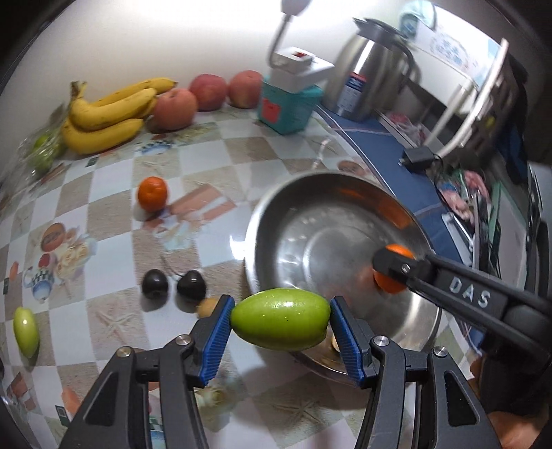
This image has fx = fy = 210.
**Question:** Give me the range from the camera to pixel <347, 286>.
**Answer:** 21.1 centimetres

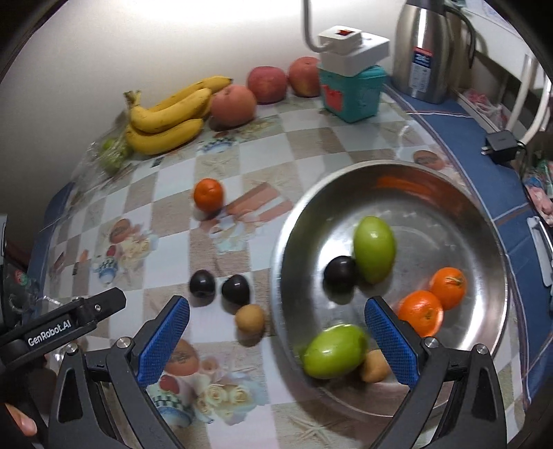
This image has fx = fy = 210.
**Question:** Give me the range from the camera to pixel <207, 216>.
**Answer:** 23.2 centimetres

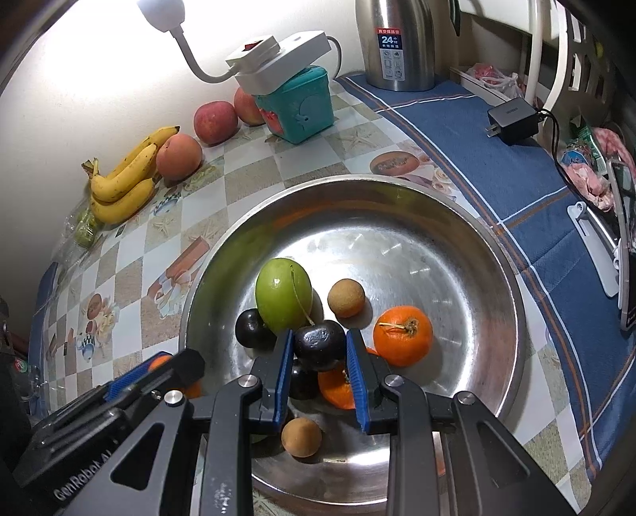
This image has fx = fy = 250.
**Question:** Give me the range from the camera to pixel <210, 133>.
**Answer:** 30.4 centimetres

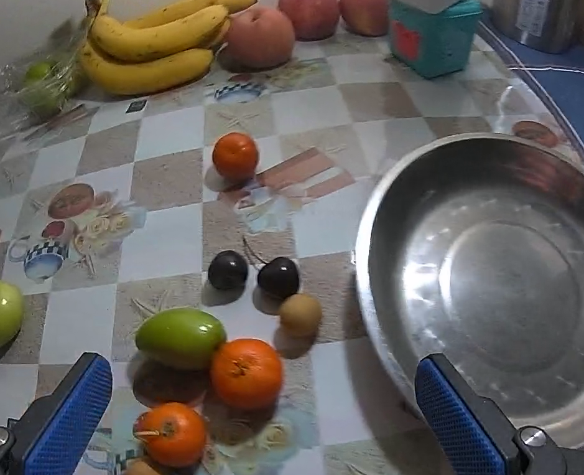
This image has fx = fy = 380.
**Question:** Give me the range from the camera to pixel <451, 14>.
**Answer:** 29.2 centimetres

